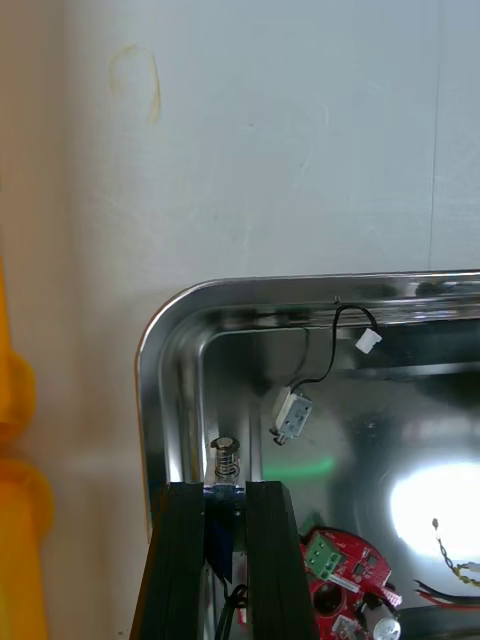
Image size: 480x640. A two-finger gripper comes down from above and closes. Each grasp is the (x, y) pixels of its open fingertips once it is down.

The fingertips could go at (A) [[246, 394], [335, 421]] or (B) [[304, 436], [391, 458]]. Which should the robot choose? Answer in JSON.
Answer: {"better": "A", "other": "misses"}

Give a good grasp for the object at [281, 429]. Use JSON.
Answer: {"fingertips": [[257, 405], [316, 428]]}

